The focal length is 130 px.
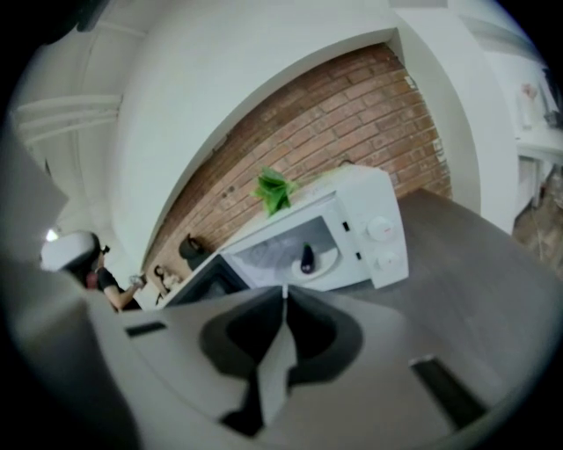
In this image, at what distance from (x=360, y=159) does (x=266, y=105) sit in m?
0.478

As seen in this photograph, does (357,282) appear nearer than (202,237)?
Yes

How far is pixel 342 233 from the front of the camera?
0.244 m

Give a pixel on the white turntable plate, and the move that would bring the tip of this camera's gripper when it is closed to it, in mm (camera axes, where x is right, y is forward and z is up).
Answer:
(321, 261), offset (118, 268, -63)

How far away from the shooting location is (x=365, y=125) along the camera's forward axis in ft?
1.368

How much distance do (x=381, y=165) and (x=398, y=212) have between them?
1.444 ft

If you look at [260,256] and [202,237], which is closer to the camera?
[260,256]

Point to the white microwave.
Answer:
(370, 229)

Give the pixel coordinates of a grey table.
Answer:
[476,263]

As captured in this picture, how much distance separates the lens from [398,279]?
0.722ft

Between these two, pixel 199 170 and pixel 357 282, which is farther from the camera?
pixel 199 170

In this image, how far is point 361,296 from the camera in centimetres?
26.3

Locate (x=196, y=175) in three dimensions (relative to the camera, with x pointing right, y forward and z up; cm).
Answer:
(-55.0, 72.2, 29.7)

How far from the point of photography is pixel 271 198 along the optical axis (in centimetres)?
30.4

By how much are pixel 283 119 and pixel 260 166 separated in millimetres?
237

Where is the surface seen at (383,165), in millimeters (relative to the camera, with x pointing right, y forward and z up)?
(421, 460, 242)

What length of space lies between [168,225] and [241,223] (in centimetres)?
91.4

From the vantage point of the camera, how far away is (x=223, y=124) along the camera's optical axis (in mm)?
455

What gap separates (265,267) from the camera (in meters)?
0.479

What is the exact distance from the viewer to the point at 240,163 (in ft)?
2.041
